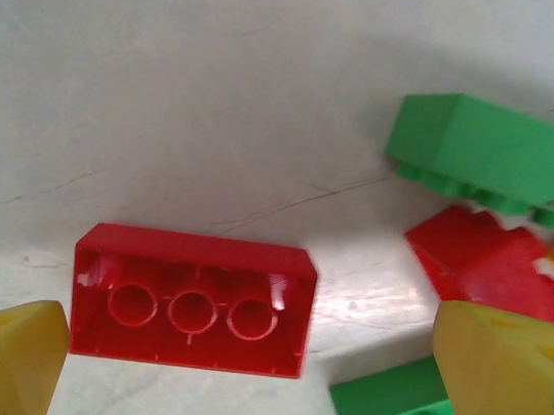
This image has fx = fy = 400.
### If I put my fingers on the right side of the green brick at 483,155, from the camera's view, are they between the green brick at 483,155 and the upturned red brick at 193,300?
no

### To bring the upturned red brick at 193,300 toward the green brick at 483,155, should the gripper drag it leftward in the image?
no

